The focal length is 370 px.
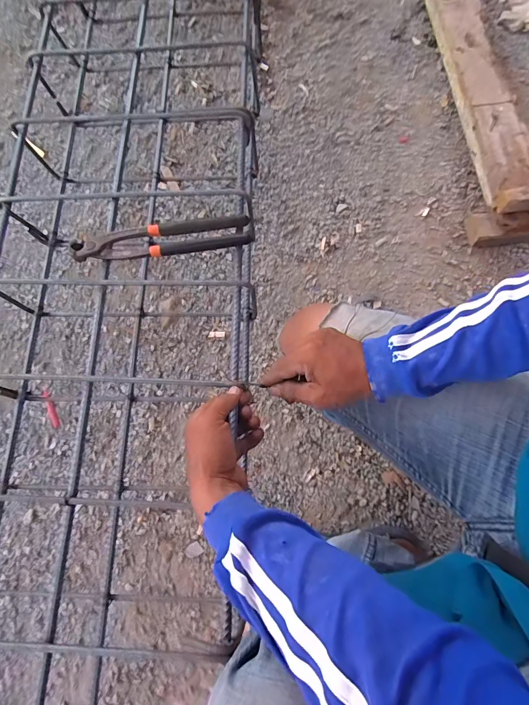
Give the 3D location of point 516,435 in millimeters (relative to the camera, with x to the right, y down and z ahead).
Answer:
(255, 84, 370)

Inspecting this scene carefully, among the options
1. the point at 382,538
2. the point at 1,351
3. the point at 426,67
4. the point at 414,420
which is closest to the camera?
the point at 414,420

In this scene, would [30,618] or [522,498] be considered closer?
[522,498]

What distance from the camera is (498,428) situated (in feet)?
1.230

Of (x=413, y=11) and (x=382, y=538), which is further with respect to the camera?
(x=413, y=11)

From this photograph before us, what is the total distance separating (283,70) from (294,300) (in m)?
0.581

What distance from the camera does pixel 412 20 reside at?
0.916m

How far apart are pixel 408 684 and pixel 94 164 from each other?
3.259 ft

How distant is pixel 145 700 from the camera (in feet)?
1.884

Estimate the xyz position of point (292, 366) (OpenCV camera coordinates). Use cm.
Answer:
(2.8, 1.4, 37.5)

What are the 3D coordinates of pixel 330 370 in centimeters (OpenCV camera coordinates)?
(6.5, 1.8, 36.3)

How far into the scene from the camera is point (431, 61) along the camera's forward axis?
0.895 metres

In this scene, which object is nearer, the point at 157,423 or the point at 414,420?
the point at 414,420

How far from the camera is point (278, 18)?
91.4 centimetres

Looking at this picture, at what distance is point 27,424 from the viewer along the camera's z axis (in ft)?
2.243

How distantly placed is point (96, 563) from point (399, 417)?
0.565m

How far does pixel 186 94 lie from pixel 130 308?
531mm

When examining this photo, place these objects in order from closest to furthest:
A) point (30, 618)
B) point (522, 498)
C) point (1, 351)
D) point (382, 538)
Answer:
1. point (522, 498)
2. point (382, 538)
3. point (30, 618)
4. point (1, 351)

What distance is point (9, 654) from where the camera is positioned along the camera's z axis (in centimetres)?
60.3

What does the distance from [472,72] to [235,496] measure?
980 mm

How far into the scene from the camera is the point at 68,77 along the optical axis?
0.861 metres

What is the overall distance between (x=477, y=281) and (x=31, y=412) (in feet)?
2.996

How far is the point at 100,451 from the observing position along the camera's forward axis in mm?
672
